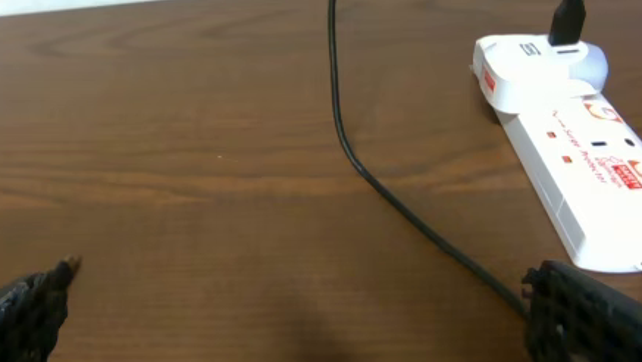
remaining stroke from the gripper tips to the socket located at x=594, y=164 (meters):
0.157
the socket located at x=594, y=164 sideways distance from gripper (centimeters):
right: 16.9
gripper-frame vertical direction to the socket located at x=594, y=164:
down
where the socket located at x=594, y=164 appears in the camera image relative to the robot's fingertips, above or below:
above
